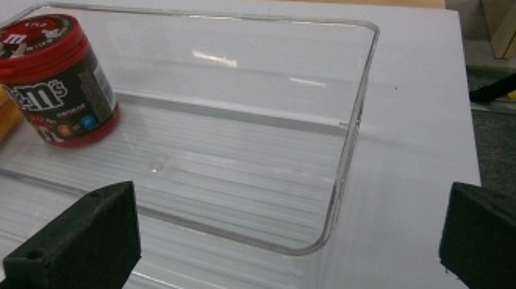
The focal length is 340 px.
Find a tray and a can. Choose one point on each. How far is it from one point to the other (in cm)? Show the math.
Tray: pixel (351, 127), depth ≈ 24.6 cm
Can: pixel (49, 80), depth ≈ 21.6 cm
Difference in the image plane ≈ 20.3 cm
Depth difference = 24.6 - 21.6 = 3.0 cm
Total distance = √(difference in the image plane² + depth difference²) = √(20.3² + 3.0²) = 20.5 cm
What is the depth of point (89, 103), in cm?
24.3
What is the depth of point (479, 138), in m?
1.085
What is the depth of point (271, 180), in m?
0.223
